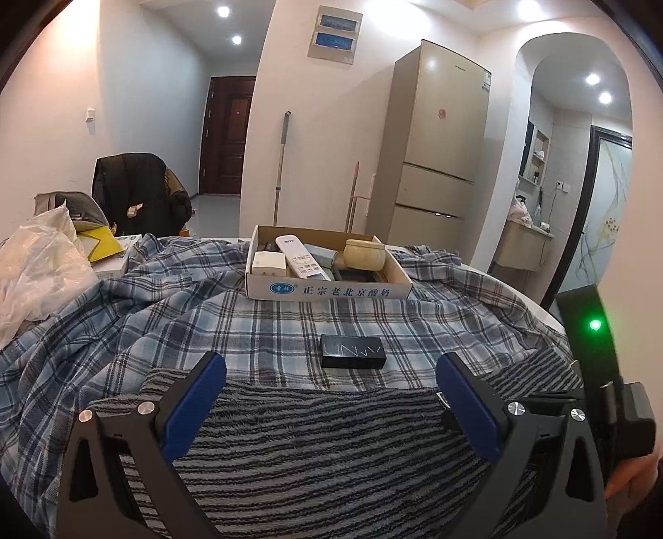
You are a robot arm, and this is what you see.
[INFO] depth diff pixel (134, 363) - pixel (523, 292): -2.09 metres
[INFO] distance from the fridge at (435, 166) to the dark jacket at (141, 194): 1.68 metres
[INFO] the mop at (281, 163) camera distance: 1.59 metres
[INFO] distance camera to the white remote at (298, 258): 0.39 metres
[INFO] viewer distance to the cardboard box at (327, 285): 0.34 metres
